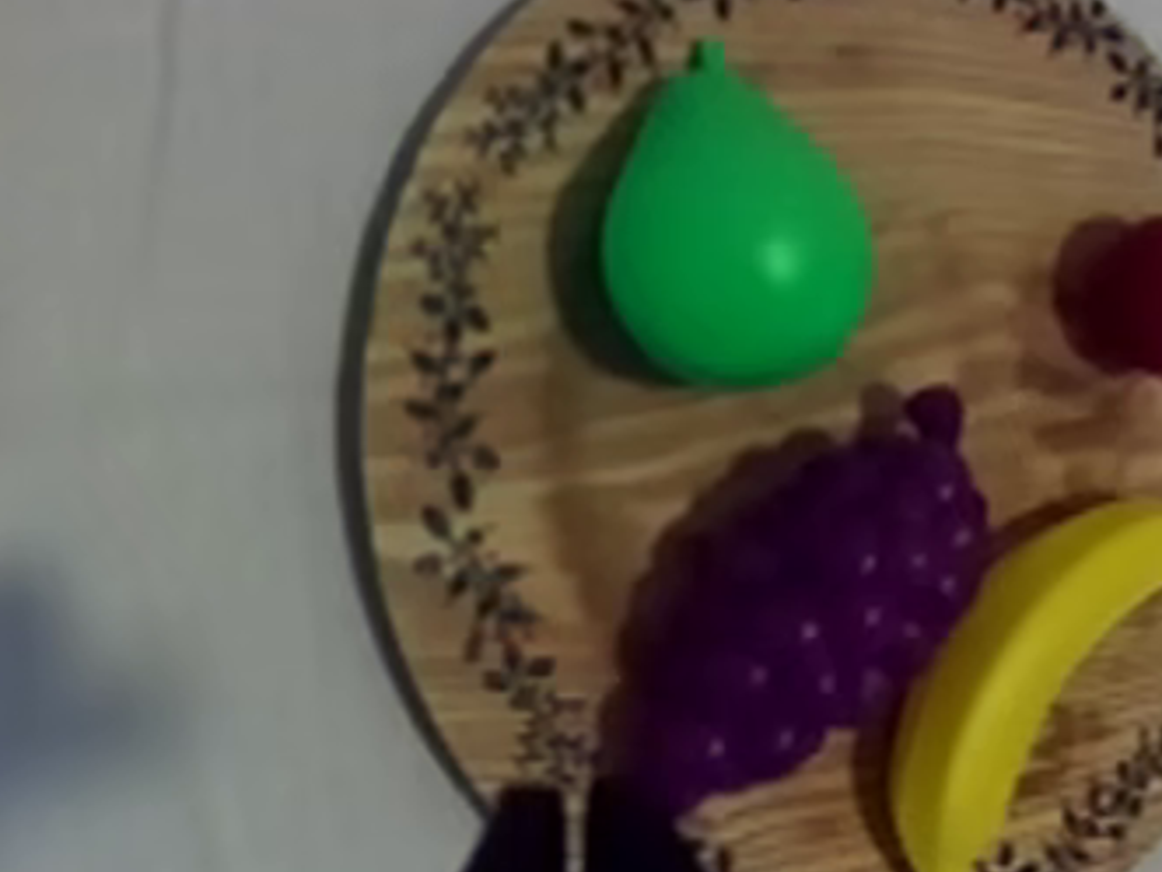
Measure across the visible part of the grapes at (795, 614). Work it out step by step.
Actual size ≈ 11.4 cm
Endpoints: (620, 728), (982, 494)
Size in the image = √((982 - 620)² + (728 - 494)²) = 431 px
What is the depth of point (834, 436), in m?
0.39
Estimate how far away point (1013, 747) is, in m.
0.37
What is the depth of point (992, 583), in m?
0.38
